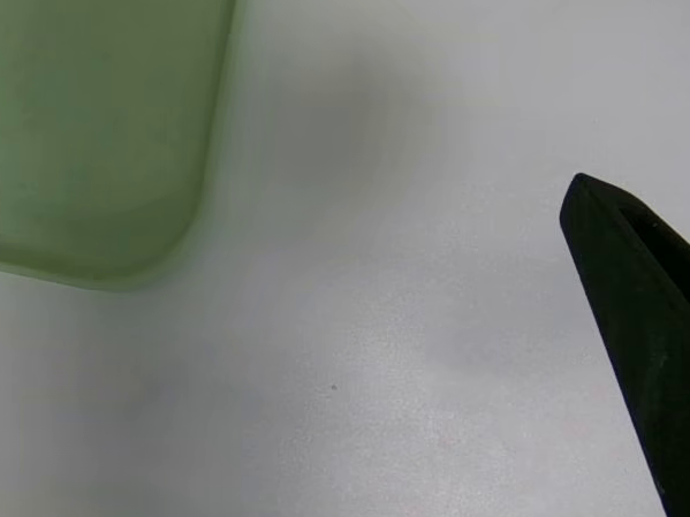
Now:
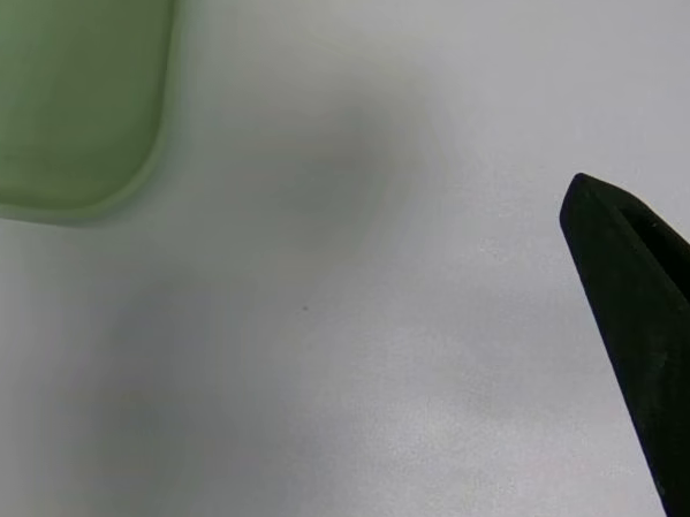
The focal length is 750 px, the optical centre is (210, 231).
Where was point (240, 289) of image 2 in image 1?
[274, 365]
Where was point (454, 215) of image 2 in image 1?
[497, 304]
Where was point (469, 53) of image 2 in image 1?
[523, 139]
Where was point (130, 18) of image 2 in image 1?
[174, 80]
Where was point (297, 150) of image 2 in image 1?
[341, 227]
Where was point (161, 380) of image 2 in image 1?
[189, 451]
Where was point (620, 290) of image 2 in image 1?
on the gripper
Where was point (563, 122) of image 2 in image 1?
hidden
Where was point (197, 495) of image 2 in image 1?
out of view
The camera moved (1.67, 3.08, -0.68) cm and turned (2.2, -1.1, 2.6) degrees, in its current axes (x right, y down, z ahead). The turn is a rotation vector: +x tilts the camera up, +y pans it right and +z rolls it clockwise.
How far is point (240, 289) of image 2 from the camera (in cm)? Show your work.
In image 1: (274, 365)
Lens distortion: small
Without the rotation = (274, 365) rotated by (-2.2, 1.1, -2.6) degrees = (296, 392)
Shift in y = 392 - 289 = 103 px
Pixels from centre = 392 - 231 = 161 px
Depth = (focal length * move down - pixels from centre * move ahead) / shift = (750 * 3.08 - 161 * (-0.68)) / 103 = (2310 - (-109.48)) / 103 = 2419.48 / 103 = 23.5 cm
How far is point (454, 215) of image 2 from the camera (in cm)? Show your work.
In image 1: (497, 304)
Lens distortion: small
Without the rotation = (497, 304) rotated by (-2.2, 1.1, -2.6) degrees = (519, 320)
Shift in y = 320 - 215 = 105 px
Pixels from centre = 320 - 231 = 89 px
Depth = (focal length * move down - pixels from centre * move ahead) / shift = (750 * 3.08 - 89 * (-0.68)) / 105 = (2310 - (-60.52)) / 105 = 2370.52 / 105 = 22.6 cm
